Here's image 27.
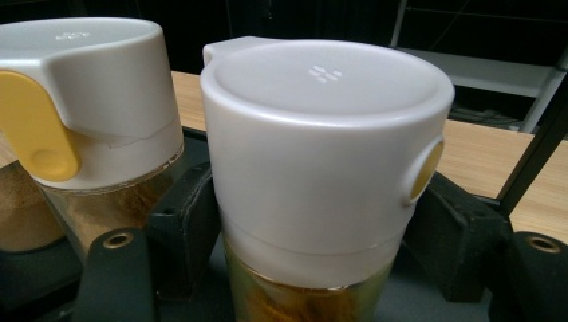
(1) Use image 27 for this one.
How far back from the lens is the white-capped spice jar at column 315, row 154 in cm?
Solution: approx. 4.8 centimetres
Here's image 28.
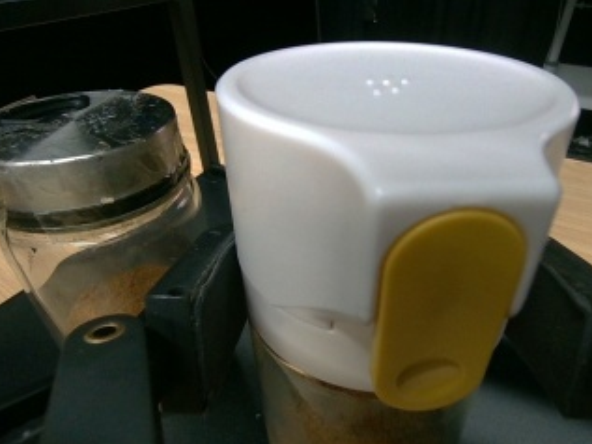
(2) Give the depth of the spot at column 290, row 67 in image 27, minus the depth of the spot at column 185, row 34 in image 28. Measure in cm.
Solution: -15.4 centimetres
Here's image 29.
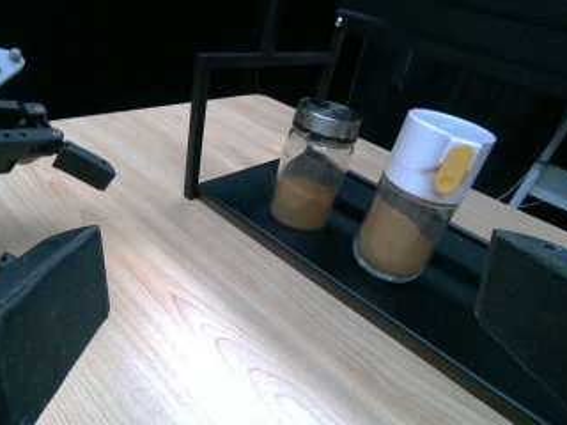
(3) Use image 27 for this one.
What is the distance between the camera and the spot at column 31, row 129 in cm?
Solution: approx. 6.7 centimetres
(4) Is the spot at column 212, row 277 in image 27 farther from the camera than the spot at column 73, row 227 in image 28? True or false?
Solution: true
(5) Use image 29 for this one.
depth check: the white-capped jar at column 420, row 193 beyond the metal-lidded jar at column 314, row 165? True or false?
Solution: false
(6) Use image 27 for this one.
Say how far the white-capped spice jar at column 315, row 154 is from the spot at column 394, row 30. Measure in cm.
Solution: approx. 194.1 centimetres
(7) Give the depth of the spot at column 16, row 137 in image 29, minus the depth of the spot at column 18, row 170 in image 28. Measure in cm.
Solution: 13.5 centimetres
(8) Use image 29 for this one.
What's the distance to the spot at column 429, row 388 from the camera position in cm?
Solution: approx. 23.6 centimetres
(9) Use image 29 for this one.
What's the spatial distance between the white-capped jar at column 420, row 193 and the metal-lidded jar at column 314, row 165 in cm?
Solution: approx. 8.3 centimetres
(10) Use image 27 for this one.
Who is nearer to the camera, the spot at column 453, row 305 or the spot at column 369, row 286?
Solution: the spot at column 369, row 286
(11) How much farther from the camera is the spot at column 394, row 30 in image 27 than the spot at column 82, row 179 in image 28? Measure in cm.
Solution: 162.0 centimetres
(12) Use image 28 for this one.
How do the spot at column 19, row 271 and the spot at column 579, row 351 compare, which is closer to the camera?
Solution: the spot at column 579, row 351
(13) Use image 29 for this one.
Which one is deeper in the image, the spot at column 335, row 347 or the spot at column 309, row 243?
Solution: the spot at column 309, row 243
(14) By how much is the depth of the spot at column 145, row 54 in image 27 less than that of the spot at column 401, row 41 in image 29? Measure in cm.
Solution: 29.9 centimetres
